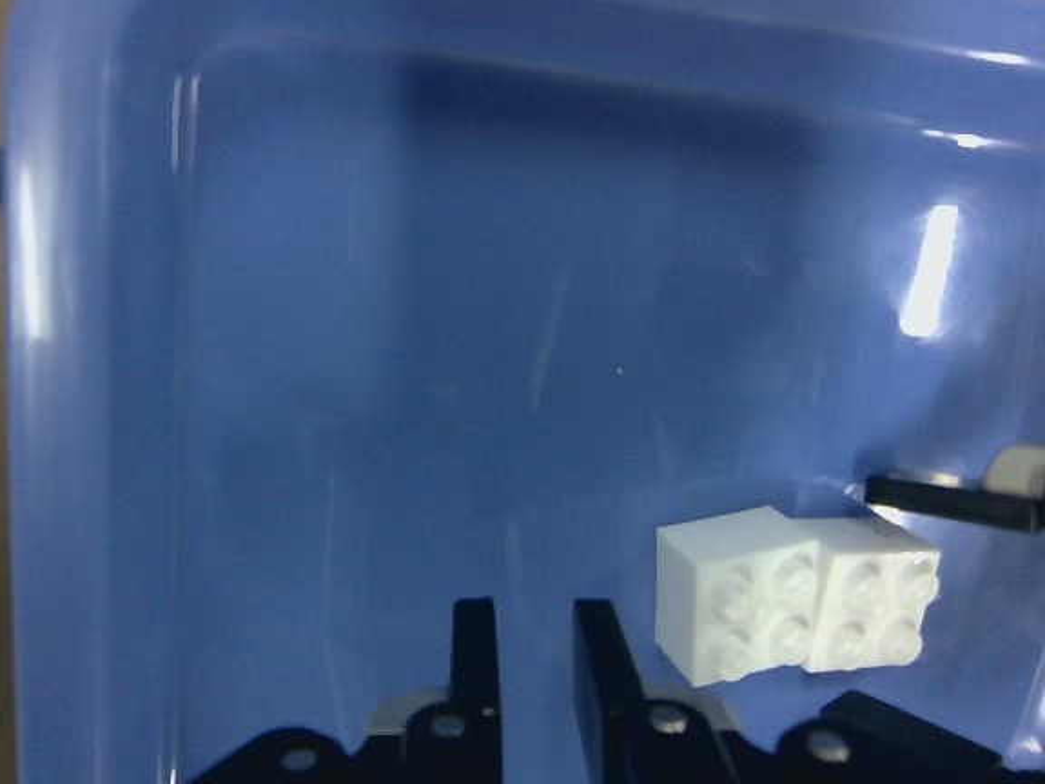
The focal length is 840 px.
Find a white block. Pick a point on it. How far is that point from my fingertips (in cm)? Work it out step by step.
Where the fingertips would meet: at (534, 653), depth ≈ 16.0 cm
White block: at (737, 574), depth ≈ 18.8 cm
Ahead = object depth − fingertip depth = 18.8 − 16.0 = 2.8 cm
Right of the fingertips ≈ 4.7 cm
Down from the fingertips ≈ -0.8 cm
Distance = √(ahead² + right² + down²) = √(2.8² + 4.7² + (-0.8)²) = 5.5 cm
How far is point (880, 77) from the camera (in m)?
0.170
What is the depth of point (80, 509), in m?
0.134
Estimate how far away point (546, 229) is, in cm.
17.6
